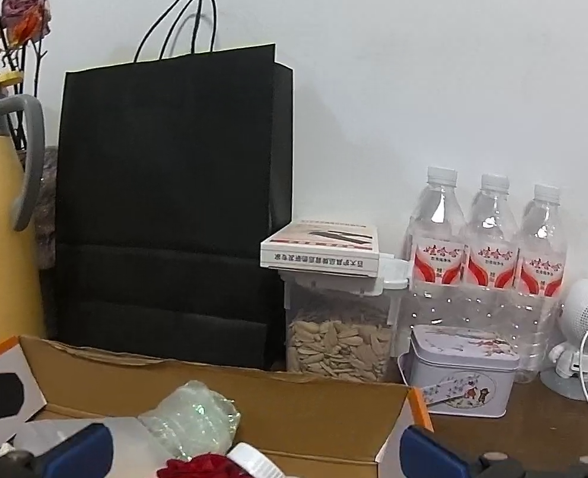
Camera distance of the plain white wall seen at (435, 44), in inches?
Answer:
18.5 inches
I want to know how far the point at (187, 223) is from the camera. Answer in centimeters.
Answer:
42.7 centimeters
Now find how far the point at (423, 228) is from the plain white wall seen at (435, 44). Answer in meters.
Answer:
0.223 meters
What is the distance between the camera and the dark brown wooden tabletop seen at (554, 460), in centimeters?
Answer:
30.3 centimeters
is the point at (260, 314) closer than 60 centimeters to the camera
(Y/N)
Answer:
Y
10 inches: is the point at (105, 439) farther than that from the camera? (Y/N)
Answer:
N
